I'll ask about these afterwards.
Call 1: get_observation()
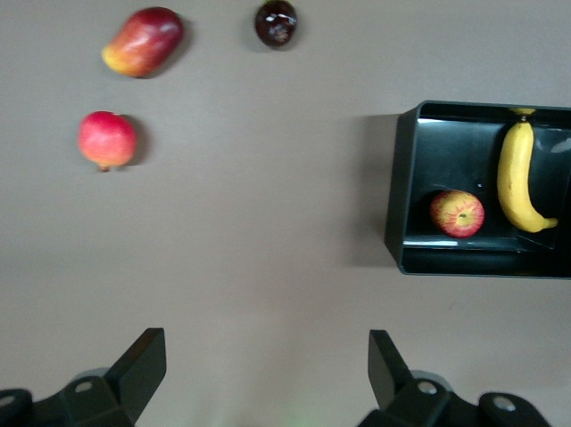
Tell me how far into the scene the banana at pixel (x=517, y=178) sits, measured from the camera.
About 53.3 cm from the camera.
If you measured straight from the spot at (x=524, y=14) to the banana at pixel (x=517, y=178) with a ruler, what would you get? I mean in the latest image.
Somewhere around 24.7 cm.
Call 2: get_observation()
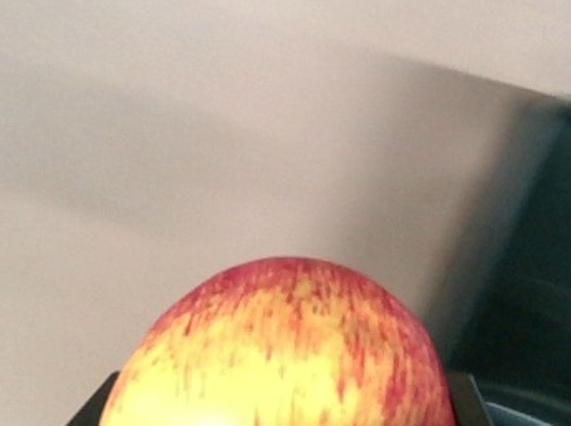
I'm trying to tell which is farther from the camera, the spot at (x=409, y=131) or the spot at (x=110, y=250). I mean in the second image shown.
The spot at (x=110, y=250), by depth.
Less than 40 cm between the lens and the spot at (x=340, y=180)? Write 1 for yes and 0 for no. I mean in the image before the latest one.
0
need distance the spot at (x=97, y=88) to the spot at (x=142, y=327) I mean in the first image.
Roughly 40.7 cm in a straight line.
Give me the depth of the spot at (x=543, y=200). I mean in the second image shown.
That's 32.6 cm.
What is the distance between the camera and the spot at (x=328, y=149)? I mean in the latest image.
The spot at (x=328, y=149) sits about 34.3 cm away.
